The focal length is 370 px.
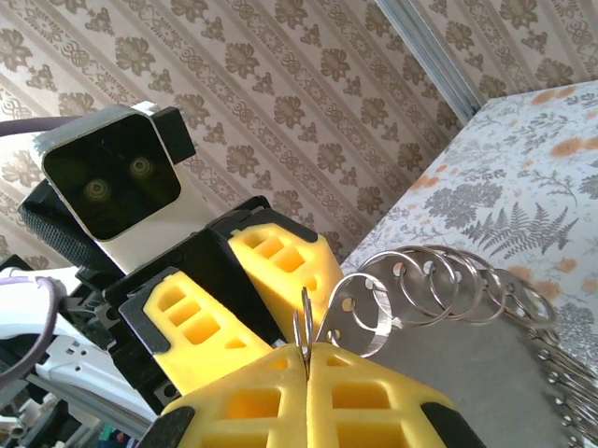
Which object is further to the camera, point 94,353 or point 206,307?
point 94,353

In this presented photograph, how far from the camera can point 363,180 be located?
2.743 ft

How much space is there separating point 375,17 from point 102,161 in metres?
0.79

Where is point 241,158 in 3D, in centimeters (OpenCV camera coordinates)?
(-12.3, -13.4, 74.8)

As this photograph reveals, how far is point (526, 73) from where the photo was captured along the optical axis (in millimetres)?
688

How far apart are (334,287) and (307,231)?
3.0 centimetres

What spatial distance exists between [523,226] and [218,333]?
0.50m

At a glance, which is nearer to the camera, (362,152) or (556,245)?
(556,245)

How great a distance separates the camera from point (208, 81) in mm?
705

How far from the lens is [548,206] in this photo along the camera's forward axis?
482mm

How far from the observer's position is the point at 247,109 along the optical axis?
735mm

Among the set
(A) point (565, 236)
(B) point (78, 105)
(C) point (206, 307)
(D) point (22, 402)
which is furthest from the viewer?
(D) point (22, 402)

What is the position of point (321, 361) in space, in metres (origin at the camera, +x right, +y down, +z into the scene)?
(0.004, 0.030, 0.080)

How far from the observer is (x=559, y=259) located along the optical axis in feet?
1.37

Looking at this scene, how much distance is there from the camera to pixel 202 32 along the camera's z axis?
685 millimetres

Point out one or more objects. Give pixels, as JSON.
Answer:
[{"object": "keyring", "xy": [375, 317]}]

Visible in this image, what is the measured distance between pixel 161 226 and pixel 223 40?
0.65 metres

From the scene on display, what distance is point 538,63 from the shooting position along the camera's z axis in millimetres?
652
